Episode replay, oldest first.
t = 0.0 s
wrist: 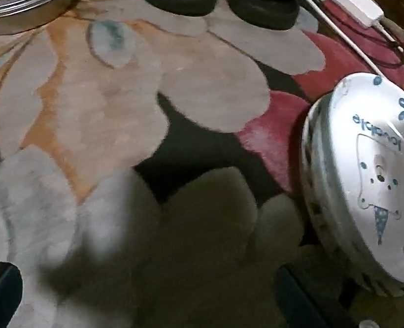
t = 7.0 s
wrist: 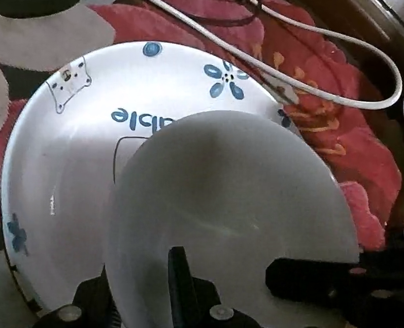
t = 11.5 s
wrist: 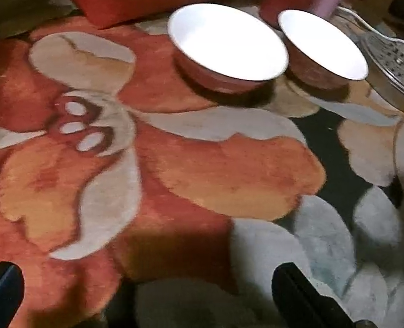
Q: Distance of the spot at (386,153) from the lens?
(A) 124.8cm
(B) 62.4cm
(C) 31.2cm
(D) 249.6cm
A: (C) 31.2cm
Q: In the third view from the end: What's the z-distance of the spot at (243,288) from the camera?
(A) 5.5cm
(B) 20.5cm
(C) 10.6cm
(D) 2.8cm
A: (B) 20.5cm
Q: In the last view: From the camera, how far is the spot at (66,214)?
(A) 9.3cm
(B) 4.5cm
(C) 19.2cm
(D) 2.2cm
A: (C) 19.2cm
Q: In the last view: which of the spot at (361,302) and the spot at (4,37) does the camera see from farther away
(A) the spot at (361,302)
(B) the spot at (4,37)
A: (B) the spot at (4,37)
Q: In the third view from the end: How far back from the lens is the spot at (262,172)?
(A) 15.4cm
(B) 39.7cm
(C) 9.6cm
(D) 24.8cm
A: (D) 24.8cm
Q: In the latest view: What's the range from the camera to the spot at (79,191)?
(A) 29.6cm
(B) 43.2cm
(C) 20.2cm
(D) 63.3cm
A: (C) 20.2cm
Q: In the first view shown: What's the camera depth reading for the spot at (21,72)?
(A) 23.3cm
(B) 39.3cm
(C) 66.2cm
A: (A) 23.3cm
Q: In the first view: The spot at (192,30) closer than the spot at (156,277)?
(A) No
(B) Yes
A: (A) No
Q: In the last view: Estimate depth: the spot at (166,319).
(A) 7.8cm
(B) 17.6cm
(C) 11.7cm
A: (B) 17.6cm
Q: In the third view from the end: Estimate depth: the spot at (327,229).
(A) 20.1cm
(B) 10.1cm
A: (A) 20.1cm
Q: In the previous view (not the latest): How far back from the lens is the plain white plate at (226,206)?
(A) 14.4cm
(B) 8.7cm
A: (A) 14.4cm
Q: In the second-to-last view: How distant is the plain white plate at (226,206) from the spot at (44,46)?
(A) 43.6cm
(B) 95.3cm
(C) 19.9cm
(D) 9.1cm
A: (C) 19.9cm
